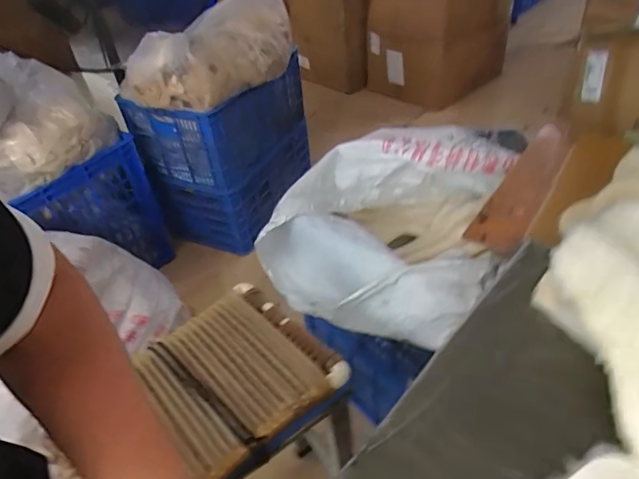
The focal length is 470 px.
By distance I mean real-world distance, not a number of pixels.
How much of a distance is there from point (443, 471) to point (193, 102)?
4.093ft

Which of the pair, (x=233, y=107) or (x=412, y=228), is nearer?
(x=412, y=228)

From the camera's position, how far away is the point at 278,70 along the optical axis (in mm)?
1570

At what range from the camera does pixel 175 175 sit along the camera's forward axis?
5.512 ft

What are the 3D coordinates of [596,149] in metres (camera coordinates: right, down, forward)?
(0.630, -0.204, 1.071)

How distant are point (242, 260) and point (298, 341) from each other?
3.548 ft

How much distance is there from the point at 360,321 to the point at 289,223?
0.926ft

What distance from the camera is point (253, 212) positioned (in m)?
1.785

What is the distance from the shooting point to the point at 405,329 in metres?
0.806

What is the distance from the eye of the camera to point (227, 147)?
1543 millimetres

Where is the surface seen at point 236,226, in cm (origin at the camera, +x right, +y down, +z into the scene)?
(-30.8, -4.9, 173.9)

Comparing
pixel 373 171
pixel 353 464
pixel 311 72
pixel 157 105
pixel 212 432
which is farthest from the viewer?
pixel 311 72

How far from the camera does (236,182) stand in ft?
5.484

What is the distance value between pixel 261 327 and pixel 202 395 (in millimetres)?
146

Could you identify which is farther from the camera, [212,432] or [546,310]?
[212,432]

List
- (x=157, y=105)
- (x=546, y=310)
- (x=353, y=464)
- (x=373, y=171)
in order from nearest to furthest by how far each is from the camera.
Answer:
1. (x=353, y=464)
2. (x=546, y=310)
3. (x=373, y=171)
4. (x=157, y=105)

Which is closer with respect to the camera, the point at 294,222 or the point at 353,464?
the point at 353,464

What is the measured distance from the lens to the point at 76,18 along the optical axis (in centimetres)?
158.4

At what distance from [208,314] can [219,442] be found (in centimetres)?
23.6

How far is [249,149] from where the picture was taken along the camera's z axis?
1.707 meters

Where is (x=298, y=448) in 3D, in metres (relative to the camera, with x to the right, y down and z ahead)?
(-0.054, 0.532, 1.200)

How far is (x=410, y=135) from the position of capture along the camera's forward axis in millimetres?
1002

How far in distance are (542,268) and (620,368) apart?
0.164m
